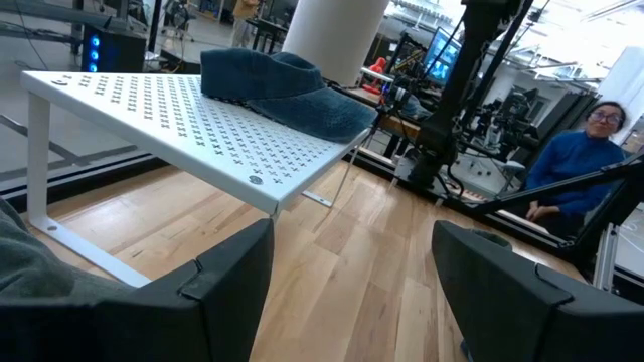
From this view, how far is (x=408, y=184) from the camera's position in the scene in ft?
2.519

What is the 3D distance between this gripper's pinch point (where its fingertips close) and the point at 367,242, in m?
0.387

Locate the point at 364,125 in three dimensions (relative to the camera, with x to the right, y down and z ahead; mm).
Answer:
(49, -71, 392)

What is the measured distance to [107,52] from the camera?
2911 millimetres

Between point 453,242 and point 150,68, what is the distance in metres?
3.957

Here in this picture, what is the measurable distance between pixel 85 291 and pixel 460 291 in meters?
0.268

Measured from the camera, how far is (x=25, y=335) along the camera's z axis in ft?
0.116

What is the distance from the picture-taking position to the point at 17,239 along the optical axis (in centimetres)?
21.7

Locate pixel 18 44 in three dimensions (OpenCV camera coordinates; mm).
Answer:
(-2970, -1357, 3141)

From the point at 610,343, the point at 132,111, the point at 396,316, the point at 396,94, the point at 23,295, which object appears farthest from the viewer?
the point at 396,94

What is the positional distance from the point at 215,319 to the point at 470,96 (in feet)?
2.571

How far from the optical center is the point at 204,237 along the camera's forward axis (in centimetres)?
37.2

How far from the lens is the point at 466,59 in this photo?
2.049ft

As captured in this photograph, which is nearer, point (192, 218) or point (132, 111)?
point (132, 111)

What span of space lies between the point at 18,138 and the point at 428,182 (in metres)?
2.449

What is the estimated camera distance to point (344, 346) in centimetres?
30.5

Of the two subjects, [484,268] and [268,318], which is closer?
[484,268]

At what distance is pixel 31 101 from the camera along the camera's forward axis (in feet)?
0.839

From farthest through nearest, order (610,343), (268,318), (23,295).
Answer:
(268,318) > (23,295) > (610,343)

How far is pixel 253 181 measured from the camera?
0.711 feet

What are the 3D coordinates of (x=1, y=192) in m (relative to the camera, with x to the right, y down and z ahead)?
(-0.303, 0.008, 0.303)

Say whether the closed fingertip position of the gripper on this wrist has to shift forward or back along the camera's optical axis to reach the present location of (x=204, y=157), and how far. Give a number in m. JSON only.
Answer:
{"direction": "forward", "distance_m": 0.114}

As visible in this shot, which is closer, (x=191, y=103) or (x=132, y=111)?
(x=132, y=111)

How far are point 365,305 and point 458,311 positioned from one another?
0.963 feet

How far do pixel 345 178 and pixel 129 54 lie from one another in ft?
10.594

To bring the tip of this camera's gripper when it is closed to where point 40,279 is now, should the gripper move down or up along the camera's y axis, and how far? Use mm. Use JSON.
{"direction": "down", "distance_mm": 41}

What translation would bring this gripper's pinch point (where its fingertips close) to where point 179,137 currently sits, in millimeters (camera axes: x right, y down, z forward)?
(-116, -54, 128)
